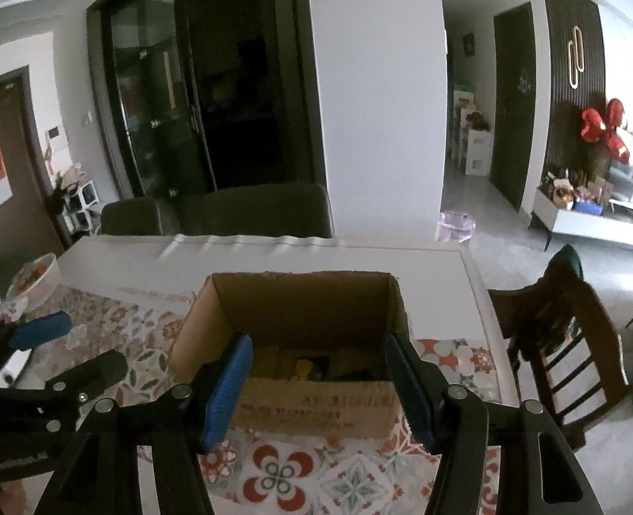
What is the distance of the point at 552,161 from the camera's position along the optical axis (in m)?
1.58

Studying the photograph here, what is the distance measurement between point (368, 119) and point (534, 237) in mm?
1779

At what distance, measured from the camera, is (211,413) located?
0.07 metres

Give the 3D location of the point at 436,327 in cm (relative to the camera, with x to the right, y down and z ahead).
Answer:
(19.4, 11.4, 41.8)

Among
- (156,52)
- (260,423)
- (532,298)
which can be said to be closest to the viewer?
(260,423)

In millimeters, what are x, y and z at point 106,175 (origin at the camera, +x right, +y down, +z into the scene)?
(-1539, -607, 1578)

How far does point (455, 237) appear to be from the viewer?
1.57 meters

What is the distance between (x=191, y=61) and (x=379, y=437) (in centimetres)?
177.3

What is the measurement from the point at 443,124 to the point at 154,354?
1.35 m

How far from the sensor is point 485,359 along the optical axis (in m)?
0.35

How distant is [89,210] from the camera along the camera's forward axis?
160.4 cm

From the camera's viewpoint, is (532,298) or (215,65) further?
(215,65)

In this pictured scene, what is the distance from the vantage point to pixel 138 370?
15.20 inches

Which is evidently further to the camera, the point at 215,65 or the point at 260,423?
the point at 215,65

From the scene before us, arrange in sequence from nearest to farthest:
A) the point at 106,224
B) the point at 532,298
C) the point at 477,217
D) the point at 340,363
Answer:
the point at 340,363 → the point at 532,298 → the point at 106,224 → the point at 477,217

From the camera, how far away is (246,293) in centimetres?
34.8

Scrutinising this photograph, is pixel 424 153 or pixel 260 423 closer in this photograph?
pixel 260 423

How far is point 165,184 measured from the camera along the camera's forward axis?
1695 millimetres

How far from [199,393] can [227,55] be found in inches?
66.22

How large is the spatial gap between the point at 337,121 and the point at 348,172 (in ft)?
0.85

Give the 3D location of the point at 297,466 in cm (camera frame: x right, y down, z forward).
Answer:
(-2.3, 24.6, 26.5)

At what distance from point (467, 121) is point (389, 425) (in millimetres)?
3667

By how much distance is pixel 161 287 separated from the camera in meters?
0.57
